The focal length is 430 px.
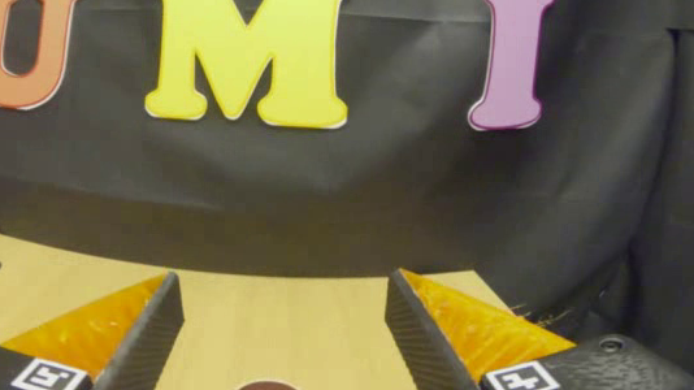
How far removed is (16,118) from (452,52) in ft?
2.993

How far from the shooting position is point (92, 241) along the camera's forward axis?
79.4cm

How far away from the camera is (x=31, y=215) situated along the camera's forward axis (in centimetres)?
75.4

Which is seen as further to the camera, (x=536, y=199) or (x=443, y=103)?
(x=536, y=199)

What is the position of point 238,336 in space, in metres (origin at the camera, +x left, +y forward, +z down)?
(0.172, 0.671, 0.283)

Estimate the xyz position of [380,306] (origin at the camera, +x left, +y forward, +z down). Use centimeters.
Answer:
(-6.9, 80.6, 25.2)

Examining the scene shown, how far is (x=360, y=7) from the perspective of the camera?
27.18 inches

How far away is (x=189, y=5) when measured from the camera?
2.147 feet

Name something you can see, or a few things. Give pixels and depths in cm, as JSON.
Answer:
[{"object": "desktop", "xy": [339, 350], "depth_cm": 66.4}]

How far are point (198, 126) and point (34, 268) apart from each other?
51.0 cm

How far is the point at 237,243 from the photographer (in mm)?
833

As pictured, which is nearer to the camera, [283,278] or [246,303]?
[246,303]

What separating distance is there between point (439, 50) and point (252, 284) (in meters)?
0.639

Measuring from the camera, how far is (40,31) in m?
0.621

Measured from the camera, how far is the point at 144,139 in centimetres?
72.1

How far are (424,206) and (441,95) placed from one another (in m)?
0.251

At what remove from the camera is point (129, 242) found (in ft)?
2.635
